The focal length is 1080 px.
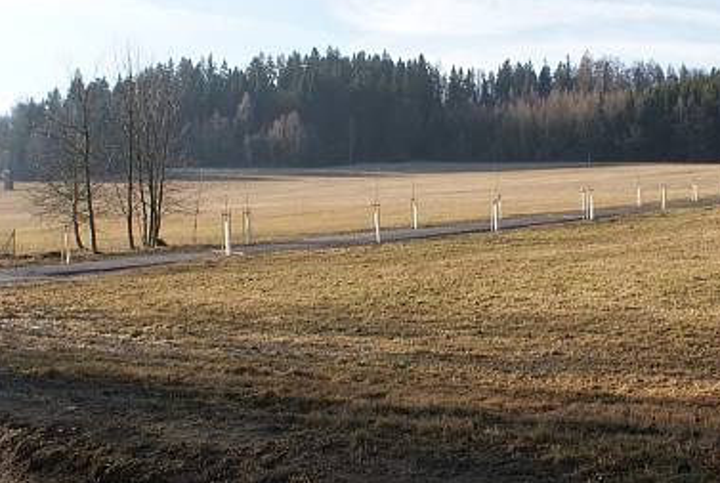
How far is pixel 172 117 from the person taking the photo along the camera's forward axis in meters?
54.7

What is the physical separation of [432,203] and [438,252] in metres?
35.4

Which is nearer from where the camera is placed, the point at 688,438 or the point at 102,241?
the point at 688,438

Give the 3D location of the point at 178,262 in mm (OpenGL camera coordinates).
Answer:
(-5628, -679, -34952)

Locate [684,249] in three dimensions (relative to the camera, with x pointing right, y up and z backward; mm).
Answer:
(9820, -224, -31671)

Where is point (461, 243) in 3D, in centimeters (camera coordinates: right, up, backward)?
(356, -7, -3756)

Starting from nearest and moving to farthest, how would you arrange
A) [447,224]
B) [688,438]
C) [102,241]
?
[688,438] → [447,224] → [102,241]

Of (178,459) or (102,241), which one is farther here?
(102,241)

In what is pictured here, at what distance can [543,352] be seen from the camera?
46.4 feet

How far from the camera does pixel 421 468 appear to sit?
298 inches

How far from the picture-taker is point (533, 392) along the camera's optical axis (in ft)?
34.4

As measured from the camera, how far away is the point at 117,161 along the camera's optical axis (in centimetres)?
5444

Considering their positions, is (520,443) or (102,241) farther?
(102,241)

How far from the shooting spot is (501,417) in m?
9.02

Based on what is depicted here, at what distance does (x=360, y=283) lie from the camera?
84.4ft

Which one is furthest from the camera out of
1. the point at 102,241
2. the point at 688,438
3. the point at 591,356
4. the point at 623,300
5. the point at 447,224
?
the point at 102,241

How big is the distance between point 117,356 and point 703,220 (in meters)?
35.0

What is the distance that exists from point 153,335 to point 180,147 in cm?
4293

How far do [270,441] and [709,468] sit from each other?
3.34 metres

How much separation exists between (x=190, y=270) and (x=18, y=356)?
60.9 ft

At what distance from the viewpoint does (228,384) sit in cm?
1112

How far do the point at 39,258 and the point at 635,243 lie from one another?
2163cm

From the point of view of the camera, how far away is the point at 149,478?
7.85 m
